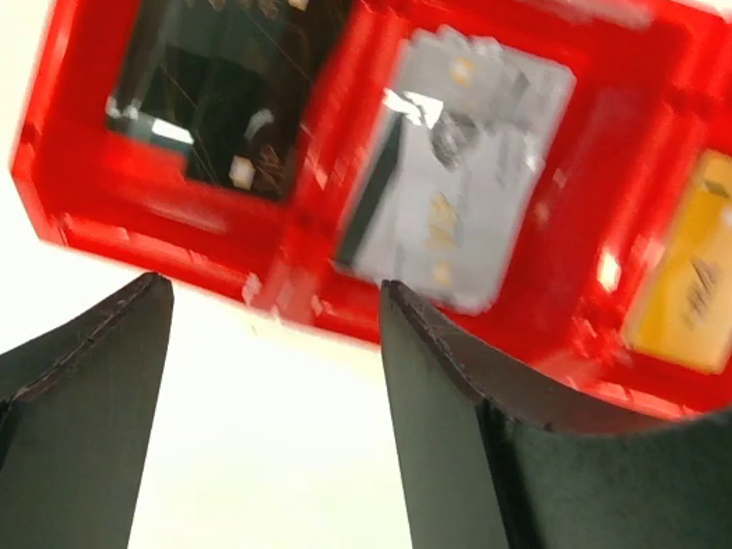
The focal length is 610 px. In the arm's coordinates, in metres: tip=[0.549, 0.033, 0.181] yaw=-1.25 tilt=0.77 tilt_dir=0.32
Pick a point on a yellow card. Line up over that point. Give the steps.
Yellow card: pixel (710, 257)
Going straight down, the gripper lands at: (283, 239)
Error right in the picture ~ 0.209 m
Error up in the picture ~ -0.017 m
Picture right, in the arm's axes = (cos(yaw), sin(yaw)) = (cos(-1.25), sin(-1.25)) = (0.315, -0.949)
Picture up, in the arm's axes = (-sin(yaw), cos(yaw)) = (0.949, 0.315)
Move = error right * picture right + error up * picture up = 0.209 * (0.315, -0.949) + (-0.017) * (0.949, 0.315) = (0.050, -0.204) m
New position = tip + move = (0.549, 0.033) + (0.050, -0.204) = (0.599, -0.171) m
Length of the move = sqrt(0.050**2 + (-0.204)**2) = 0.210 m
Already lined up (within 0.02 m)? 0.210 >= 0.02, so no
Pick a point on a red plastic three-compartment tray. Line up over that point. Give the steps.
Red plastic three-compartment tray: pixel (361, 62)
Going straight down, the gripper lands at: (283, 239)
Error right in the picture ~ 0.029 m
Error up in the picture ~ 0.067 m
Picture right, in the arm's axes = (cos(yaw), sin(yaw)) = (cos(-1.25), sin(-1.25)) = (0.315, -0.949)
Picture up, in the arm's axes = (-sin(yaw), cos(yaw)) = (0.949, 0.315)
Move = error right * picture right + error up * picture up = 0.029 * (0.315, -0.949) + 0.067 * (0.949, 0.315) = (0.073, -0.006) m
New position = tip + move = (0.549, 0.033) + (0.073, -0.006) = (0.622, 0.027) m
Length of the move = sqrt(0.073**2 + (-0.006)**2) = 0.073 m
Already lined up (within 0.02 m)? 0.073 >= 0.02, so no
